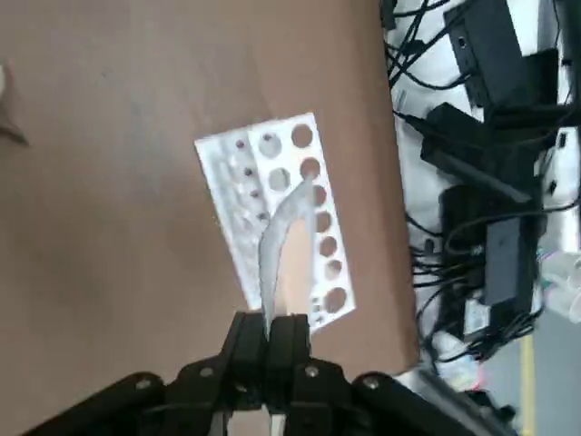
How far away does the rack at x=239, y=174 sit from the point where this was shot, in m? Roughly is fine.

Roughly 0.40 m from the viewpoint.

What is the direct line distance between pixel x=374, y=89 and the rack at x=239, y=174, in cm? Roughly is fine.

22 cm or so.

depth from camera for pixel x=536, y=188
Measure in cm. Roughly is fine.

About 54 cm.

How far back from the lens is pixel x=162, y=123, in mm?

Roughly 365 mm.

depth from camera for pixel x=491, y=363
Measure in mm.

I'd say 708 mm.

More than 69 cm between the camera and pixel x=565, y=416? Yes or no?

Yes

